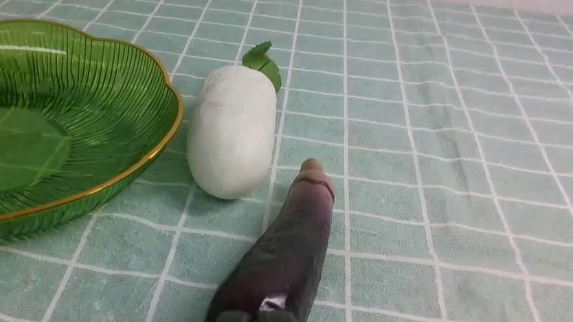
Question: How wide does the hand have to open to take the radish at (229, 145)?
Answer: About 0.049 m.

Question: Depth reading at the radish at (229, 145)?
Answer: About 0.353 m.

